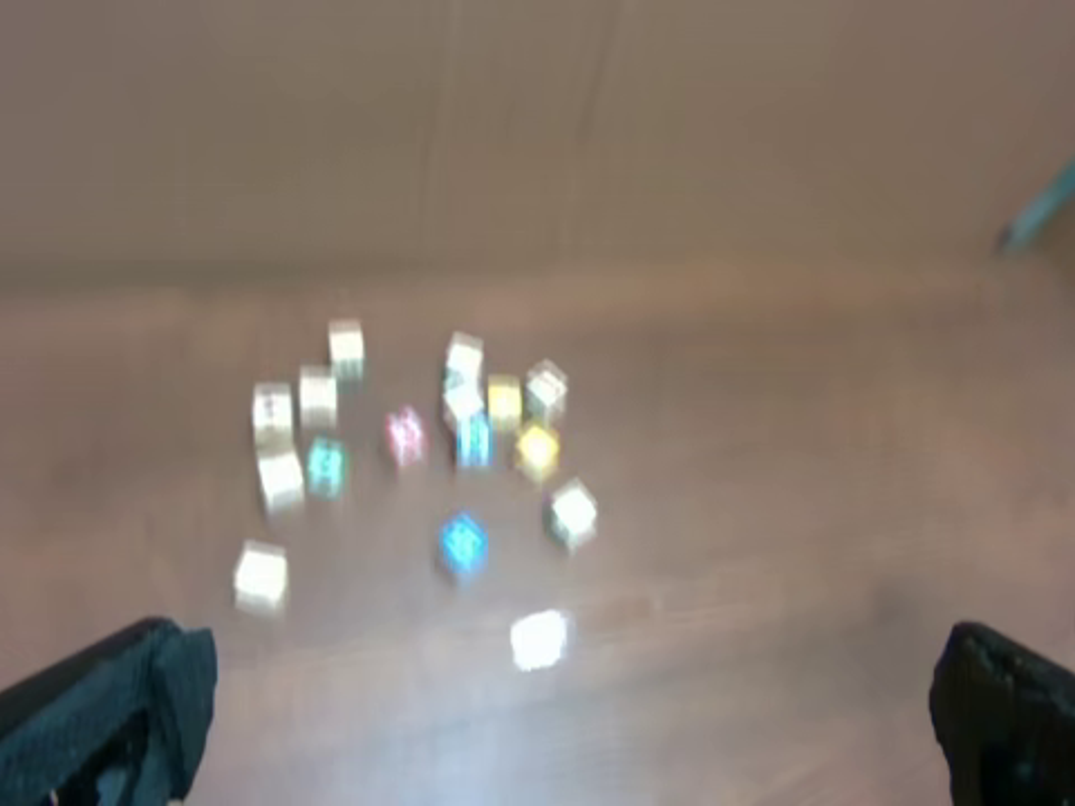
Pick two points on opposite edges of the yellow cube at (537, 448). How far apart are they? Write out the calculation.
Actual size ≈ 5.1 cm
Endpoints: (537, 424), (537, 480)
Size in the image = 480 − 424 = 56 px
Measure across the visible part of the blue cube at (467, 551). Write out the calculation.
Actual size ≈ 4.5 cm
Endpoints: (443, 527), (483, 567)
Size in the image = √((483 − 443)² + (567 − 527)²) = 57 px
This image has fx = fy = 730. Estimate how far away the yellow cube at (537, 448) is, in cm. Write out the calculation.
Depth = focal length × actual size ÷ size in the image = 730 × 5.1 ÷ 56 = 66.5 cm
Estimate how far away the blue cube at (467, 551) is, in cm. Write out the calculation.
Depth = focal length × actual size ÷ size in the image = 730 × 4.5 ÷ 57 = 57.6 cm
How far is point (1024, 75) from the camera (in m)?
0.768
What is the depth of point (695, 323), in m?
0.817
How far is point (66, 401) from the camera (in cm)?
60.9
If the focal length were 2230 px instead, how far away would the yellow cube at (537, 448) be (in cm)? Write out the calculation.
Depth = focal length × actual size ÷ size in the image = 2230 × 5.1 ÷ 56 = 203.1 cm
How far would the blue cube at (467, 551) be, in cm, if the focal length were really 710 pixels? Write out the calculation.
Depth = focal length × actual size ÷ size in the image = 710 × 4.5 ÷ 57 = 56.1 cm
